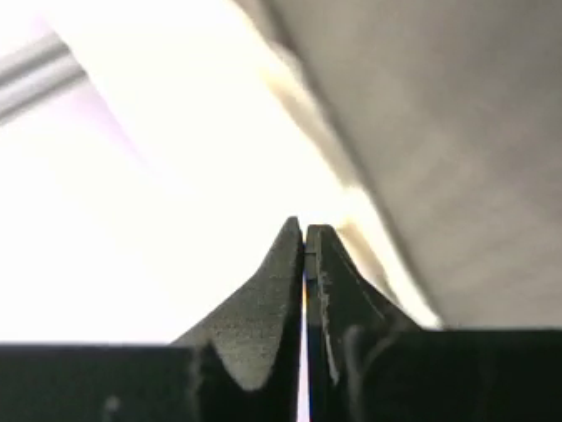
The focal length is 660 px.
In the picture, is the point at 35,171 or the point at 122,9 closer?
the point at 122,9

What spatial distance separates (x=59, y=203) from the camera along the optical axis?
0.443m

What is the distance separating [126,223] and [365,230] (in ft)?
0.789

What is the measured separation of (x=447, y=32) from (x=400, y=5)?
16mm

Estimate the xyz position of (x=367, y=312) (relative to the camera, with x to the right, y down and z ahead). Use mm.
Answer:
(12, 14, 92)

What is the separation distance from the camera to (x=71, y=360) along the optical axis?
34 millimetres

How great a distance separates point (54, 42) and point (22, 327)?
18.4cm

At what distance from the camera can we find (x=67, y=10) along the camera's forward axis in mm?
395

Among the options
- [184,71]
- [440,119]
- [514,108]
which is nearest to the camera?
[514,108]

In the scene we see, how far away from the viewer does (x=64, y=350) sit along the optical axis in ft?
0.114

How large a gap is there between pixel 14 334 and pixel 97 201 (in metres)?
0.095

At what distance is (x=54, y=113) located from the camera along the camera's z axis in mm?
455

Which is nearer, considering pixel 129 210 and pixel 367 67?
pixel 367 67

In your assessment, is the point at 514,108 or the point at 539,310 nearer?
the point at 514,108

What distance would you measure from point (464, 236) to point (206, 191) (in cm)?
20.2

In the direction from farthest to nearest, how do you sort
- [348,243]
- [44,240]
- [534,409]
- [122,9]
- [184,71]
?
[44,240], [122,9], [184,71], [348,243], [534,409]

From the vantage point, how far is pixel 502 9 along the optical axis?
126 mm

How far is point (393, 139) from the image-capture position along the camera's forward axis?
0.205m

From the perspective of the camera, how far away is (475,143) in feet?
0.537

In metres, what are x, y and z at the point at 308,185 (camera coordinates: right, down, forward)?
(0.011, -0.010, 0.253)

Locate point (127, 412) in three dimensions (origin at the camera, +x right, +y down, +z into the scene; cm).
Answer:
(-0.7, 1.0, 3.3)

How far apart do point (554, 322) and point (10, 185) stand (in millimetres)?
366

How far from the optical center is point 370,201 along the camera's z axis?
24.2 cm
